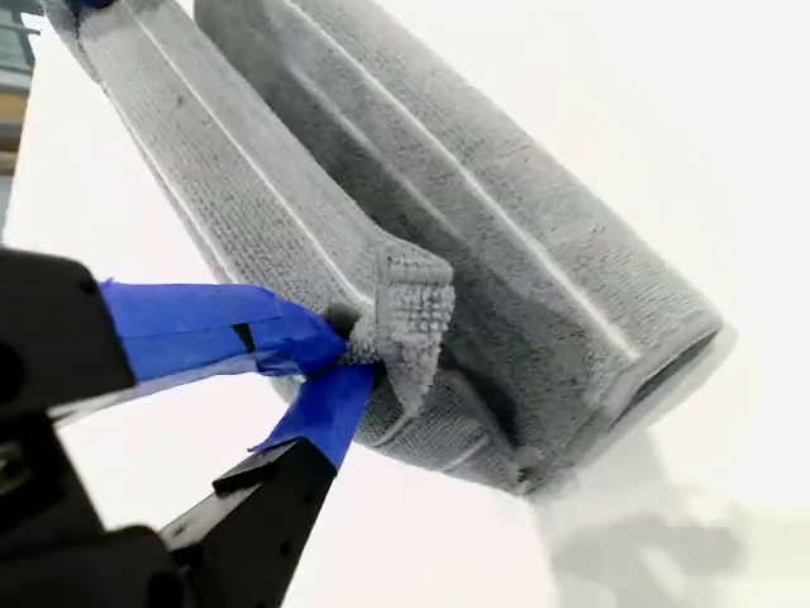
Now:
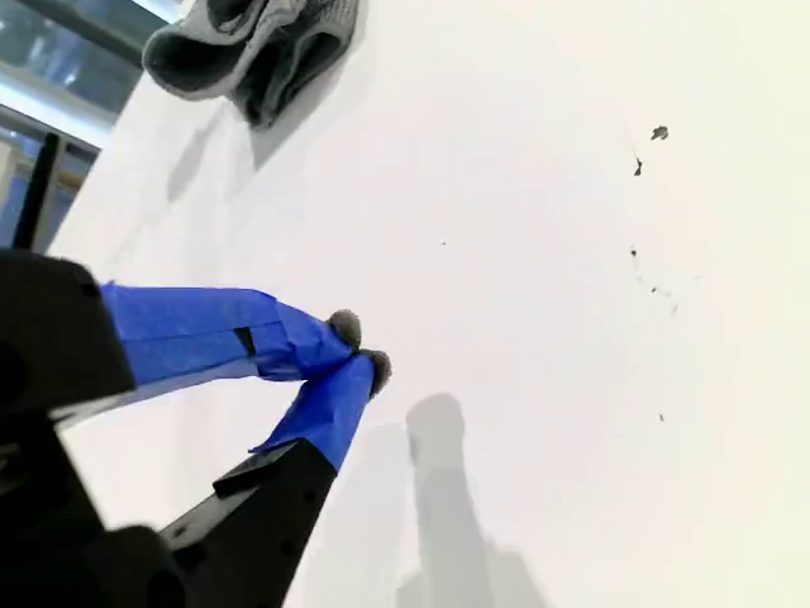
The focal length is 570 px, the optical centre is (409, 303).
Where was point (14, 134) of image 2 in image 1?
out of view
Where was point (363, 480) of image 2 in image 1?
[777, 436]
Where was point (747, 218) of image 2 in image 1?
out of view
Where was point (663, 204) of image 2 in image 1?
out of view
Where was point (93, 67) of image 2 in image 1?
out of view
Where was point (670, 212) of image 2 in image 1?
out of view
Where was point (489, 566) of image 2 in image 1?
out of view
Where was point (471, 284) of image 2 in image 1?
out of view
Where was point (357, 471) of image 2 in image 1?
[760, 429]
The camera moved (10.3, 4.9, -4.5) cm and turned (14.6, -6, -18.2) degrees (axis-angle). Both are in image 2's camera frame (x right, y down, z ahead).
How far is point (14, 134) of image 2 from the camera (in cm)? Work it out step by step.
Same point in image 1: out of view, so can't triangulate
Estimated depth ≈ 251.0 cm
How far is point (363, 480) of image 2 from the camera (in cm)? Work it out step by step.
Same point in image 1: (777, 436)
Lens distortion: small
Without the rotation = (777, 436) rotated by (-14.6, 6, 18.2) degrees = (825, 769)
Parallax in x = 825 - 363 = 462 px
Pixels from centre = 825 - 409 = 416 px
Depth = (focal length · move right - pixels from centre · move ahead) / parallax = (570 · 10.3 - 416 · (-4.5)) / 462 = (5871 - (-1872)) / 462 = 7743 / 462 = 16.8 cm
